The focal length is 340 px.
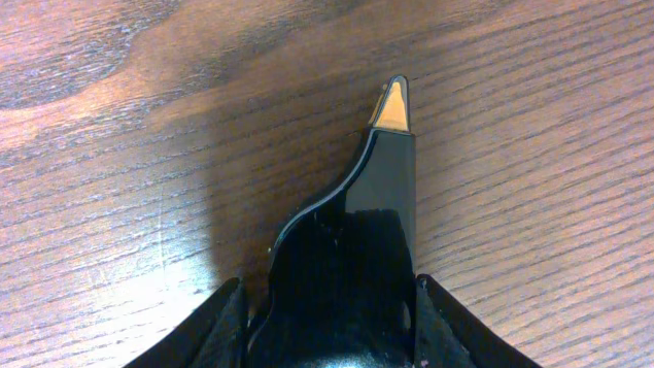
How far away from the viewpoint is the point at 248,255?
0.097 m

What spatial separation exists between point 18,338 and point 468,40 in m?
0.155

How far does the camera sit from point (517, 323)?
4.26 inches

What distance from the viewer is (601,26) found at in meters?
0.095

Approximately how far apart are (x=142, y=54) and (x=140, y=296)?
0.068m

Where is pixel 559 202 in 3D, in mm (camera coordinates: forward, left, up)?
(102, -71, -6)

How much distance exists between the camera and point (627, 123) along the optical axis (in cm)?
10.0

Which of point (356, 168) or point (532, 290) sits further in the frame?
point (532, 290)

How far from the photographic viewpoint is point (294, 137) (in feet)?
0.305

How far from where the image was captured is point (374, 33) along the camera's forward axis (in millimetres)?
90

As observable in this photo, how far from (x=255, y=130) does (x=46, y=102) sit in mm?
55

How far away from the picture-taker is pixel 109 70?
87mm

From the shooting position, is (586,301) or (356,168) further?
(586,301)

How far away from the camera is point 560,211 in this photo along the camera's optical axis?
10.3cm

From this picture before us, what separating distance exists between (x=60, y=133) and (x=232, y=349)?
7.3 centimetres

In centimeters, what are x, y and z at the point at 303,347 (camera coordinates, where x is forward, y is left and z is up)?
(8.2, 0.6, -4.0)

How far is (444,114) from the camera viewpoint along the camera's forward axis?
0.313ft

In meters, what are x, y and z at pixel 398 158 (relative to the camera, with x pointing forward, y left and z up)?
(0.082, -0.017, 0.006)

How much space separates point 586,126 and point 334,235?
0.272ft

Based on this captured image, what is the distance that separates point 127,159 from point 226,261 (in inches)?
1.55
